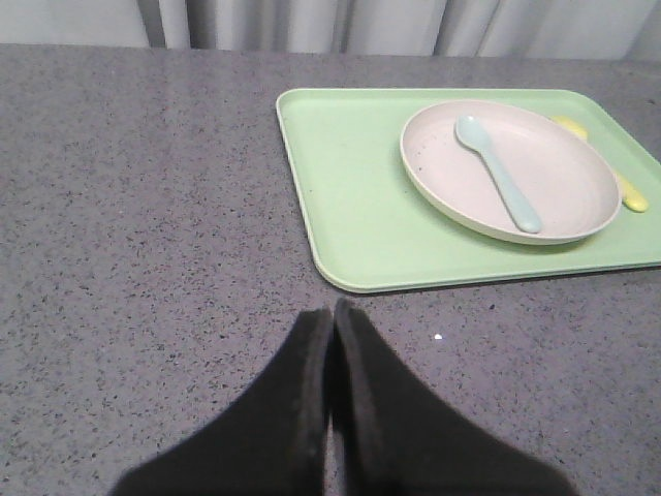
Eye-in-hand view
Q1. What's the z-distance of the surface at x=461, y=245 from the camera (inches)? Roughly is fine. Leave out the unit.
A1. 16

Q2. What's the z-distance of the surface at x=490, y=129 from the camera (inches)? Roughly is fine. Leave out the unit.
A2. 20

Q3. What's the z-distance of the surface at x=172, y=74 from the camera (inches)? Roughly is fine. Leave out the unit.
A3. 21

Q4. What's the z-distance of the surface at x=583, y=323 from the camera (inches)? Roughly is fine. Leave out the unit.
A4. 14

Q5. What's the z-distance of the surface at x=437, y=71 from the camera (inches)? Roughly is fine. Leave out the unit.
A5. 24

